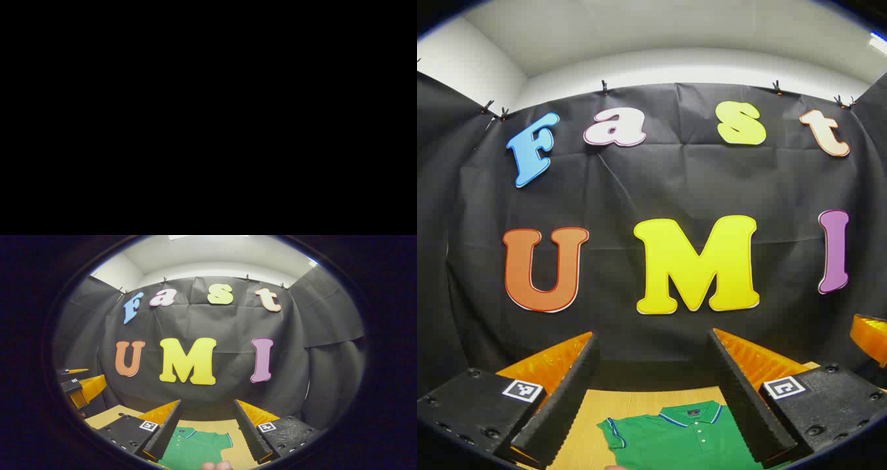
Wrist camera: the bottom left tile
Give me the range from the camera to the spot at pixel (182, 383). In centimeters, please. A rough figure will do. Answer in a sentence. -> The distance between the lens and the spot at pixel (182, 383) is 60 cm.
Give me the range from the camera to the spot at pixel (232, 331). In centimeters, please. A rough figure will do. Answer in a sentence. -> The distance between the lens and the spot at pixel (232, 331) is 69 cm.
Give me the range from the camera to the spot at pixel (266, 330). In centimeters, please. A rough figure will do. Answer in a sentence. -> The distance between the lens and the spot at pixel (266, 330) is 70 cm.
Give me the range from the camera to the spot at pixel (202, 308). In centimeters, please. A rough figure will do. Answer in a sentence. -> The distance between the lens and the spot at pixel (202, 308) is 72 cm.
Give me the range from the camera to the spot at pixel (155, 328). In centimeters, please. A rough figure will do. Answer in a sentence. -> The distance between the lens and the spot at pixel (155, 328) is 66 cm.
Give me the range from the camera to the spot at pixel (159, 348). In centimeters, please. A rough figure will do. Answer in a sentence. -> The distance between the lens and the spot at pixel (159, 348) is 63 cm.
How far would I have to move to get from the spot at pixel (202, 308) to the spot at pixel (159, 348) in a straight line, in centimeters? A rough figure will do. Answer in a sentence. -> The 3D distance between the spot at pixel (202, 308) and the spot at pixel (159, 348) comes to 46 cm.
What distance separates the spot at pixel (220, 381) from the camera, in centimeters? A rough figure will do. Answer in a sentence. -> The spot at pixel (220, 381) appears at a camera distance of 61 cm.
